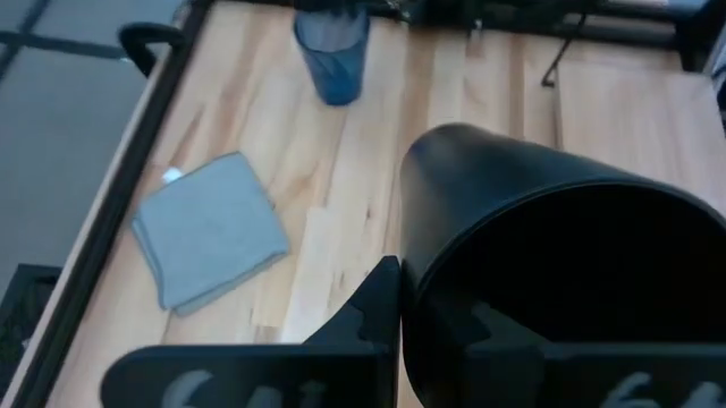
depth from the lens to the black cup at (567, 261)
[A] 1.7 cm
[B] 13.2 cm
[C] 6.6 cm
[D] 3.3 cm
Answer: B
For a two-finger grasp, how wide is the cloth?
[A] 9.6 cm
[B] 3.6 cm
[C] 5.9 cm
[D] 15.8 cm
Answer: D
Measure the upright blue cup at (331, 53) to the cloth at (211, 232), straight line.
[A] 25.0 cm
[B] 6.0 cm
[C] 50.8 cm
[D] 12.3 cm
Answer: A
